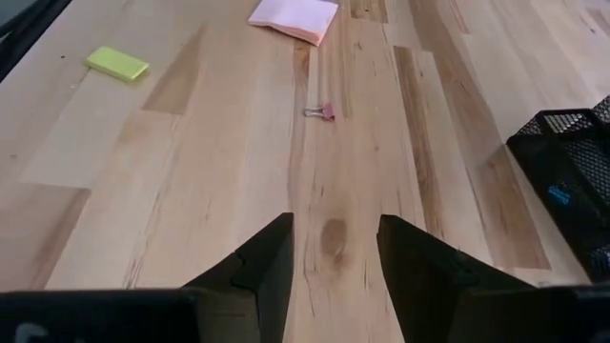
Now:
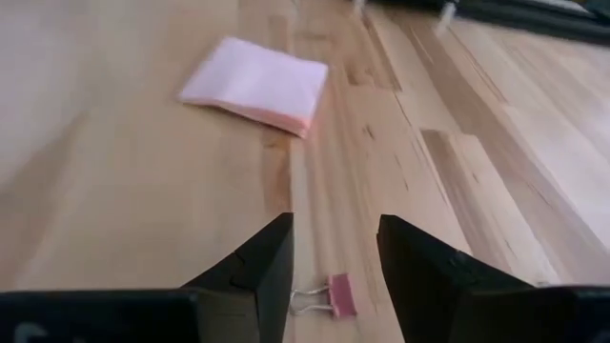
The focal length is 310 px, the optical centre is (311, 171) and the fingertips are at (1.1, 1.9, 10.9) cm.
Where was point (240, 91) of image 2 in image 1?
[283, 18]
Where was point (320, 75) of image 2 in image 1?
[333, 10]
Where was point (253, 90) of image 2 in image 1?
[290, 17]
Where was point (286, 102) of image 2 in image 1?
[310, 24]
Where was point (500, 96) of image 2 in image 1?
[463, 28]
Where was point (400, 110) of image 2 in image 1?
[383, 35]
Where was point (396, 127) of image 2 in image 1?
[377, 44]
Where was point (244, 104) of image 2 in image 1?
[285, 25]
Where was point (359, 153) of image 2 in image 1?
[350, 57]
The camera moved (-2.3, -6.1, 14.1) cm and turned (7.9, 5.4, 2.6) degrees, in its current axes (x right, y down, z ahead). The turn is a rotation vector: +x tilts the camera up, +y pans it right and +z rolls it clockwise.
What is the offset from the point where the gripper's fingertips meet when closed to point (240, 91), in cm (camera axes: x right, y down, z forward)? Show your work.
In image 1: (283, 18)
Lens distortion: small
With the camera's turn undone = (283, 18) rotated by (-7.9, -5.4, -2.6) degrees = (250, 68)
Shift in y = 68 - 91 = -23 px
Pixels from centre = 68 - 171 = -103 px
Depth = (focal length * move down - pixels from centre * move ahead) / shift = (310 * (-6.1) - (-103) * 14.1) / (-23) = (-1891 - (-1452.3)) / (-23) = -438.7 / (-23) = 19.1 cm
Right of the camera = (x - centre x) * depth / focal length = (240 - 311) * 19.1 / 310 = -4.4 cm
Down from the camera = (y - centre y) * depth / focal length = (91 - 171) * 19.1 / 310 = -4.9 cm
From the fingertips = (right, down, depth) - fingertips = (-4.4, -4.9, 19.1) - (1.1, 1.9, 10.9) = (-5.5, -6.8, 8.2) cm
Would the fingertips close on that exact spot? no
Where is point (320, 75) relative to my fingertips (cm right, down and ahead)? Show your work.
In image 1: (333, 10)
Lens distortion: small
With the camera's turn undone = (333, 10) rotated by (-7.9, -5.4, -2.6) degrees = (297, 61)
Shift in x = 297 - 320 = -23 px
Pixels from centre = 297 - 311 = -14 px
Depth = (focal length * move right - pixels from centre * move ahead) / shift = (310 * (-2.3) - (-14) * 14.1) / (-23) = (-713 - (-197.4)) / (-23) = -515.6 / (-23) = 22.4 cm
Right of the camera = (x - centre x) * depth / focal length = (320 - 311) * 22.4 / 310 = 0.7 cm
Down from the camera = (y - centre y) * depth / focal length = (75 - 171) * 22.4 / 310 = -6.9 cm
From the fingertips = (right, down, depth) - fingertips = (0.7, -6.9, 22.4) - (1.1, 1.9, 10.9) = (-0.4, -8.8, 11.5) cm
Would the fingertips close on that exact spot? no
